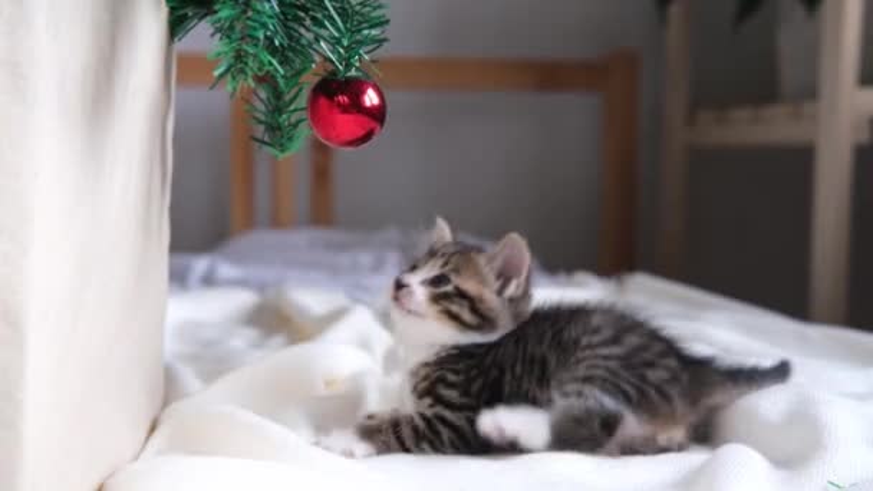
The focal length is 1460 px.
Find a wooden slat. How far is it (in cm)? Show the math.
Location: (450, 73)
Edge pixels: (180, 71), (605, 76)
Apparent span = √((605 − 180)² + (76 − 71)²) = 425 px
Physical span ≈ 55.8 cm
Distance from the camera = focal length × physical span / apparent span = 1460 × 55.8 / 425 = 191.7 cm
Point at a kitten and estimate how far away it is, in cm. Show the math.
Location: (536, 369)
Edge pixels: (398, 339), (786, 378)
Apparent span = √((786 − 398)² + (378 − 339)²) = 390 px
Physical span ≈ 26.3 cm
Distance from the camera = focal length × physical span / apparent span = 1460 × 26.3 / 390 = 98.5 cm
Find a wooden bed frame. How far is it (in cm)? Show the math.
Location: (457, 79)
Edge pixels: (177, 83), (633, 131)
Apparent span = √((633 − 177)² + (131 − 83)²) = 459 px
Physical span ≈ 61.6 cm
Distance from the camera = focal length × physical span / apparent span = 1460 × 61.6 / 459 = 195.9 cm
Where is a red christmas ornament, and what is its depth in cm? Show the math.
Location: (346, 111)
Edge pixels: (307, 106), (384, 114)
Apparent span = √((384 − 307)² + (114 − 106)²) = 77 px
Physical span ≈ 4.2 cm
Distance from the camera = focal length × physical span / apparent span = 1460 × 4.2 / 77 = 79.6 cm
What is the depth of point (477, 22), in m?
2.101
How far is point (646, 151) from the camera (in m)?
2.152
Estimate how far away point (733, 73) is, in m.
2.087
